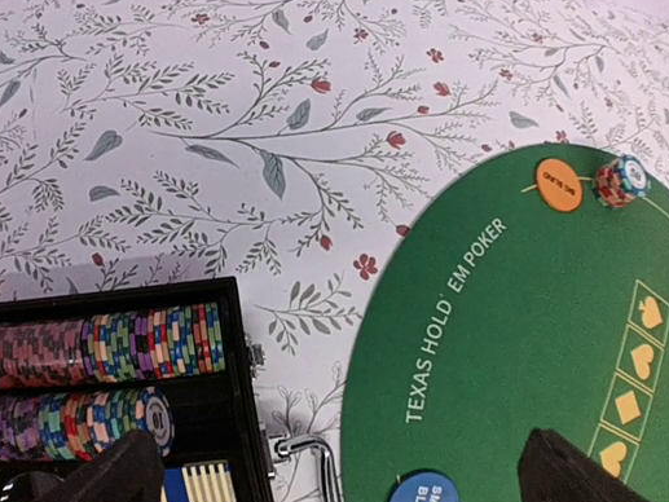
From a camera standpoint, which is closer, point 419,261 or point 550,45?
point 419,261

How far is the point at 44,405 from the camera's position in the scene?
0.644 ft

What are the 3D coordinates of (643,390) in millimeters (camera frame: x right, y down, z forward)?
(266, 122, 303)

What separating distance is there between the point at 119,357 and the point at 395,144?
24.2 cm

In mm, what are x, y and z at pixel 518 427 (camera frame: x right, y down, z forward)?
(130, 126, 278)

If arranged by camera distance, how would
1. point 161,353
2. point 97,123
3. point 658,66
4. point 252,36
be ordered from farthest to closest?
1. point 658,66
2. point 252,36
3. point 97,123
4. point 161,353

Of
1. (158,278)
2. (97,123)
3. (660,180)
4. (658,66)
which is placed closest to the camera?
(158,278)

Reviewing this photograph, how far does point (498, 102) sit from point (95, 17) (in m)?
0.38

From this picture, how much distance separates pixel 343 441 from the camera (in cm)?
25.8

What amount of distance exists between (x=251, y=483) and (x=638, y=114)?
0.52 metres

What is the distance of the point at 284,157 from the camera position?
0.31 meters

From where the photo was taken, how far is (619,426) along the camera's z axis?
29.0 centimetres

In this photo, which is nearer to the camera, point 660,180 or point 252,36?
point 252,36

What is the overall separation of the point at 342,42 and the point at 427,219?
0.17 m

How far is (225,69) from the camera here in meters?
0.32

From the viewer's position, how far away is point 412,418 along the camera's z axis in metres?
0.27

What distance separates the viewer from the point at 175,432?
9.27 inches

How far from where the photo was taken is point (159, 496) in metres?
0.09

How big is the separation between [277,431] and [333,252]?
0.12 m

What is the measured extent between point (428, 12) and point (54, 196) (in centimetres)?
37.1

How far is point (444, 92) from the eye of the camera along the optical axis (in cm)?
35.4

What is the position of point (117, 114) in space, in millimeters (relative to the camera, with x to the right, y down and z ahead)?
(-166, -103, 297)

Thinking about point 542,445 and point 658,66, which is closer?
point 542,445
